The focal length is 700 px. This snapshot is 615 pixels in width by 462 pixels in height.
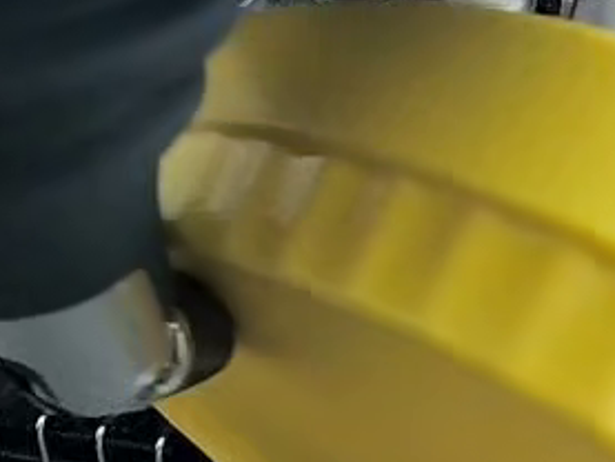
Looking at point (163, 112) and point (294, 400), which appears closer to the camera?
point (163, 112)

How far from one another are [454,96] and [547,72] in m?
0.011

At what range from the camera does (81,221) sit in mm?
70

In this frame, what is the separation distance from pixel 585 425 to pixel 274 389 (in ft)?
0.192

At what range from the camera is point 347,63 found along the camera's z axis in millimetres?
89

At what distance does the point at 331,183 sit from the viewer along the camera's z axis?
0.083m

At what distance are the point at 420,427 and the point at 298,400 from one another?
0.026m

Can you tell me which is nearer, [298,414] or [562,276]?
[562,276]

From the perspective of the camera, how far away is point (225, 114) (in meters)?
0.097

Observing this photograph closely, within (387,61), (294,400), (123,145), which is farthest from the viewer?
(294,400)

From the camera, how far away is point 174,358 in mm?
93

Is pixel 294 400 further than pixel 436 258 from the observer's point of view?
Yes

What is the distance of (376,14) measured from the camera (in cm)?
8.9

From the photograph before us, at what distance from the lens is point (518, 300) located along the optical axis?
68 mm

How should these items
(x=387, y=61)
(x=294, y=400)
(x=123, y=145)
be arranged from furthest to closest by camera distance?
(x=294, y=400)
(x=387, y=61)
(x=123, y=145)

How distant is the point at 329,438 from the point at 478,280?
0.053 m

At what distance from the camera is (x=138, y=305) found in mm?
84

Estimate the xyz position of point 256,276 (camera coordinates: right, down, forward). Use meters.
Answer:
(-0.006, 0.005, 0.085)

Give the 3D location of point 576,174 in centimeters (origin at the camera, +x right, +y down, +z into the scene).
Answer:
(2.7, -0.6, 6.8)

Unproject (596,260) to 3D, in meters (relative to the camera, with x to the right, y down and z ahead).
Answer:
(0.028, 0.003, 0.065)

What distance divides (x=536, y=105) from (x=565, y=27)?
0.036 ft

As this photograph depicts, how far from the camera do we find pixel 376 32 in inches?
3.50

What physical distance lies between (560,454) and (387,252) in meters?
0.028
